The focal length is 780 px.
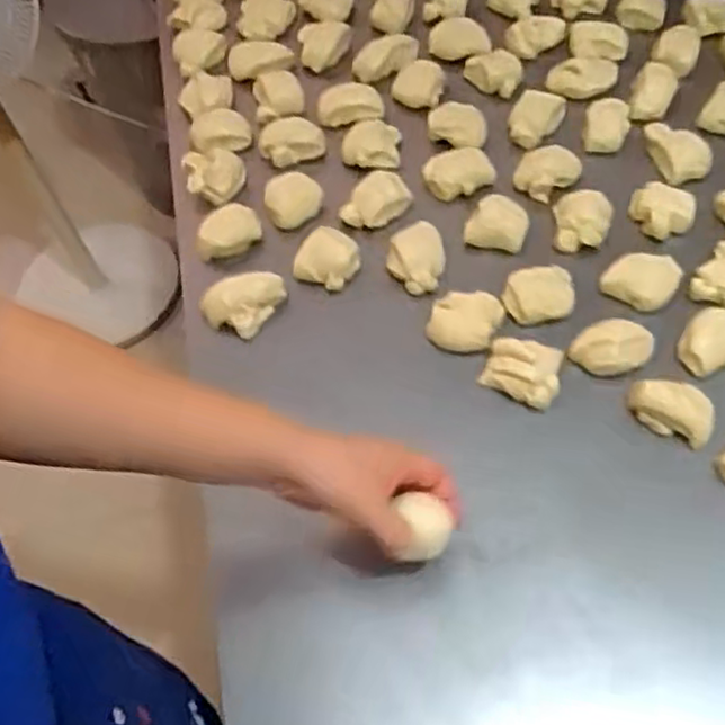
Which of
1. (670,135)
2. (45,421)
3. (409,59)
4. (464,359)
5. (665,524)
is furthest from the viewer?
(409,59)

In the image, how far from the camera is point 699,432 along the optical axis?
651mm

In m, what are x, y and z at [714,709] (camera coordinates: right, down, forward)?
(0.254, 0.251, 0.556)

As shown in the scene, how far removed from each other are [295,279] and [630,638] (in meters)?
0.45

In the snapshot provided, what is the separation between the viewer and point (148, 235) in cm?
186.5

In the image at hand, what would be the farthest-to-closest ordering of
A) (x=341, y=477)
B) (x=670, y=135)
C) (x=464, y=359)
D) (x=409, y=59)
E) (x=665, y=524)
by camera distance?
(x=409, y=59)
(x=670, y=135)
(x=464, y=359)
(x=665, y=524)
(x=341, y=477)

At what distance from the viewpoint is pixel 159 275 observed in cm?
183.9

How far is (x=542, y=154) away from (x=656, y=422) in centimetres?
33.0

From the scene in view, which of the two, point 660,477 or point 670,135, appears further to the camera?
point 670,135

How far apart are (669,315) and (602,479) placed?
0.18 m

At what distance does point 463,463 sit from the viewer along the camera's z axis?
68.3 centimetres

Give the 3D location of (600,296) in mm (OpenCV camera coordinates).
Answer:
(234, -65, 756)

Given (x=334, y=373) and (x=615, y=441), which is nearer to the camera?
(x=615, y=441)

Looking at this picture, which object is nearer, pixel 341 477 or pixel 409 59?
pixel 341 477

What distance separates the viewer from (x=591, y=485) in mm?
663

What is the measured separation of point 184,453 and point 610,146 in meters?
0.60

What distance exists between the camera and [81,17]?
157.2cm

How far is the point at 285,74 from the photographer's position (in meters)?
0.92

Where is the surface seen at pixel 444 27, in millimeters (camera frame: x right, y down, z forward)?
(103, -422, 977)

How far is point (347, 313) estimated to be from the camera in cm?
79.1

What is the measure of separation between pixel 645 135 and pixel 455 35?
0.28m

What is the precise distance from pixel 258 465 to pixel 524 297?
0.32 meters

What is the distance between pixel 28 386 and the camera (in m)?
0.47
